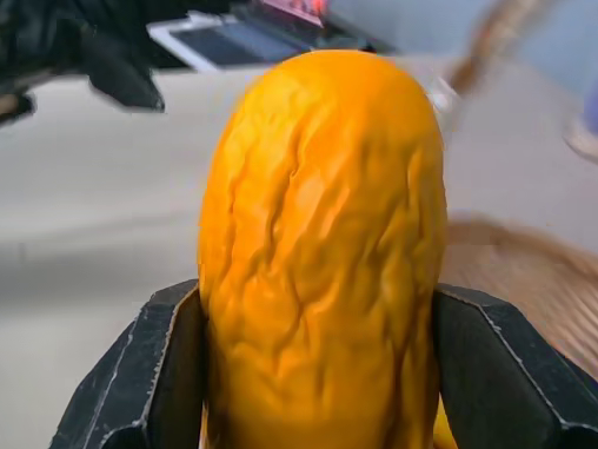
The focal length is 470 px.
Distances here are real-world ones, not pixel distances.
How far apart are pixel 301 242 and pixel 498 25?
14.2cm

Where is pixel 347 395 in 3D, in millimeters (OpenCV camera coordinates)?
(8, 28, 75)

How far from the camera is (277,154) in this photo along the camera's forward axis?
0.078 metres

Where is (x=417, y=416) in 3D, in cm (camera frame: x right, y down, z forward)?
(2.1, 3.4, 8.2)

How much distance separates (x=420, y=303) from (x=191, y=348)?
4.1 centimetres

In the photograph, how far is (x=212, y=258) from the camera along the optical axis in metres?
0.081

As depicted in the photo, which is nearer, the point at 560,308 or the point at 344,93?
the point at 344,93

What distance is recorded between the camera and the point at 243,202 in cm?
7.9

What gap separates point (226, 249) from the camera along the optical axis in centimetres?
7.9

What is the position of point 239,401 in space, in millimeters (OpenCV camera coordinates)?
(-10, 30, 78)

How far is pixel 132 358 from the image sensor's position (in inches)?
2.53

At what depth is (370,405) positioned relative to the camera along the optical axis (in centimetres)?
7.5

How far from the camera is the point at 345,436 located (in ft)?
0.244

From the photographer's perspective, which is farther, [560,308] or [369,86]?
[560,308]

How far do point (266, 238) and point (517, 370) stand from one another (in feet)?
0.136

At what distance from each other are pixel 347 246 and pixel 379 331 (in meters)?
0.015

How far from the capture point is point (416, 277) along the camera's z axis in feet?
0.270

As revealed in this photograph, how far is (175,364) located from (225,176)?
3.3 centimetres

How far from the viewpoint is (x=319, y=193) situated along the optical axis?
0.076 meters
